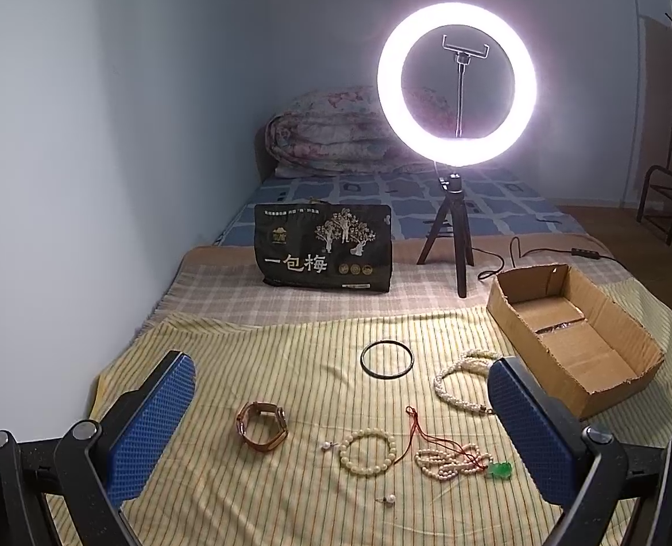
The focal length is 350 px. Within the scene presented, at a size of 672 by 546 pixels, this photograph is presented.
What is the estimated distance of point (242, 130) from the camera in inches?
42.54

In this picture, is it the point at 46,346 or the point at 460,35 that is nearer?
the point at 46,346

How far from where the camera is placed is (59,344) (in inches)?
13.66

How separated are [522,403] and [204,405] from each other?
15.94 inches

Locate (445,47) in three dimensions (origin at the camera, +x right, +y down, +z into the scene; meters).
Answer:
(0.162, -0.327, 0.424)

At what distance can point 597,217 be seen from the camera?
5.464 feet

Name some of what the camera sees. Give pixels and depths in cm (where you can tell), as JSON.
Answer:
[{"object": "black bangle", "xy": [387, 359]}, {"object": "tripod", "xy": [460, 237], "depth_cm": 57.4}, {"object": "black printed bag", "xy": [323, 254], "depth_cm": 59.6}, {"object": "yellow striped cloth", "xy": [280, 526], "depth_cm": 27.4}, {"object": "green pendant", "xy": [501, 469], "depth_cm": 29.8}, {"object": "cream bead bracelet", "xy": [369, 452]}]

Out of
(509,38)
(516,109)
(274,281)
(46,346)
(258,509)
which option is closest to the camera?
(258,509)

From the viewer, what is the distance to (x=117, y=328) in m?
0.481

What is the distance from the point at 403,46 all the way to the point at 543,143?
1696mm

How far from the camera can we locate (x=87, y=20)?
0.321m

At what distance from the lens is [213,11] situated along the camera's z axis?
2.451 feet

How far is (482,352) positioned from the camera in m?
0.451

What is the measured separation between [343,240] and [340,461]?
353mm

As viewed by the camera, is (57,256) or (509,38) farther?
(509,38)

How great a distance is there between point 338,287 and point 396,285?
0.336 ft

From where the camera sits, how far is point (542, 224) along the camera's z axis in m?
0.840

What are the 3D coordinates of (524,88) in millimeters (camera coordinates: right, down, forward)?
(297, -287, 445)
